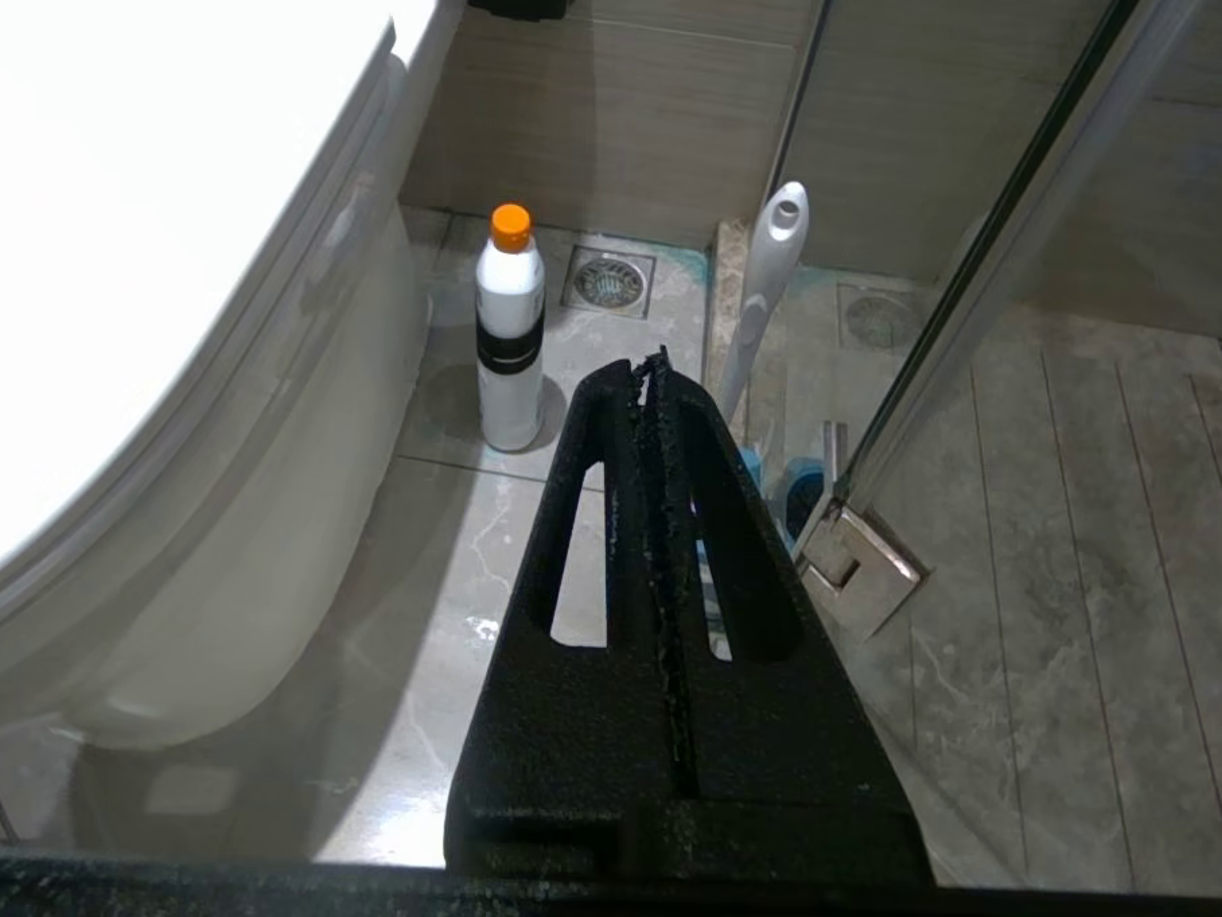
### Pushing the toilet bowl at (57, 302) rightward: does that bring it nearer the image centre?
Yes

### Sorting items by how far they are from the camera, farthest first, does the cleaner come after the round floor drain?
Yes

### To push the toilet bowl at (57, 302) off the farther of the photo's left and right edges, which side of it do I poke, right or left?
Left

